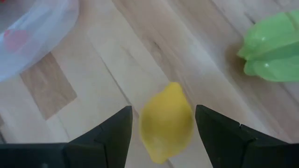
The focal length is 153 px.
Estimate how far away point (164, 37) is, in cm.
15.0
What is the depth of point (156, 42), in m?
0.151
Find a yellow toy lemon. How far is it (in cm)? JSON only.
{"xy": [166, 122], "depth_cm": 11.2}
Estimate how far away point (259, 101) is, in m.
0.133
